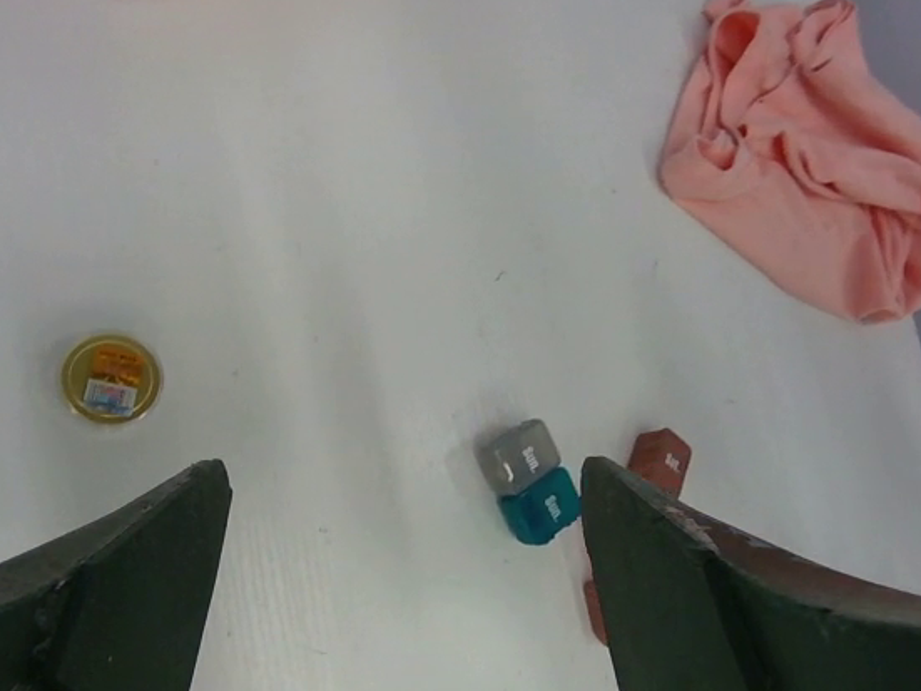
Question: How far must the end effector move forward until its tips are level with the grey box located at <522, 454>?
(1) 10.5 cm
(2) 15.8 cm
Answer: 1

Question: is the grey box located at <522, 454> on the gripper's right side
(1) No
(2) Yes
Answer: 2

